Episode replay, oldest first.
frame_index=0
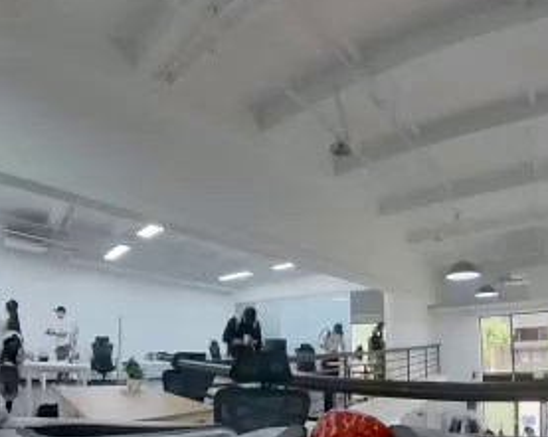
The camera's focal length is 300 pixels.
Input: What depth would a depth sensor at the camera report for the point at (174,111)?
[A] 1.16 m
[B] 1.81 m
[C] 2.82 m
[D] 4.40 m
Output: C
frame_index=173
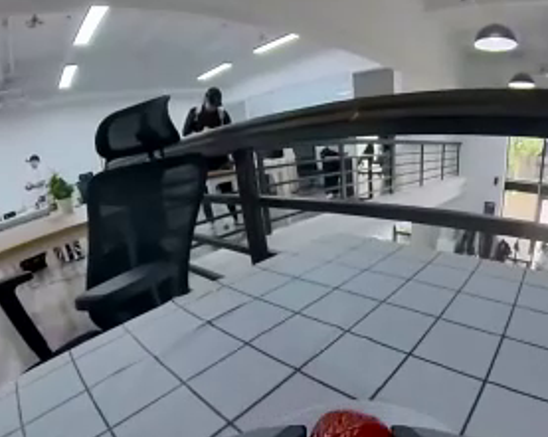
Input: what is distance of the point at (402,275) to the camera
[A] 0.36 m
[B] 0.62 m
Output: A
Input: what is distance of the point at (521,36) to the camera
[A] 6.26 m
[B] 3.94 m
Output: B
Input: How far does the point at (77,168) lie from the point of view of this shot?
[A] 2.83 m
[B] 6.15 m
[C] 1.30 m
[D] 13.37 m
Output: B
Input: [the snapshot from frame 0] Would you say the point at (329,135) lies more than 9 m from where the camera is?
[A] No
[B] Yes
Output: A
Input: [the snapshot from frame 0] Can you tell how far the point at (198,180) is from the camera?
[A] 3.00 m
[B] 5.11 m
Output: A
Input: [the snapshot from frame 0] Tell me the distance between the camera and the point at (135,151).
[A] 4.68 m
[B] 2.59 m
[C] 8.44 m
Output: B
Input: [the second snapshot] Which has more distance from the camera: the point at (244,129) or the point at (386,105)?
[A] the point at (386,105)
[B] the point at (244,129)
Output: B
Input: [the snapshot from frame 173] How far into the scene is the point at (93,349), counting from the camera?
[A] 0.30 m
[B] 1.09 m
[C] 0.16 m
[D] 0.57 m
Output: A
